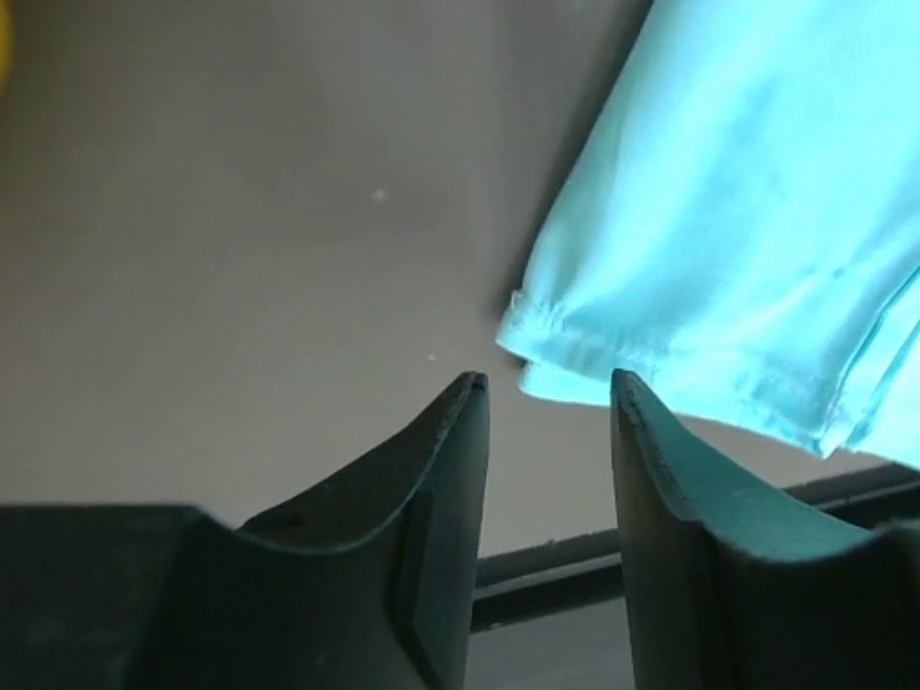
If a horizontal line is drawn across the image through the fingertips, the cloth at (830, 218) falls above it.
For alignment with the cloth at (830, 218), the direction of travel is right.
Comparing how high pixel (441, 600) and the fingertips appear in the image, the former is lower.
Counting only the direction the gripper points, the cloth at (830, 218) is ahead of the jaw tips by 7.4 centimetres.
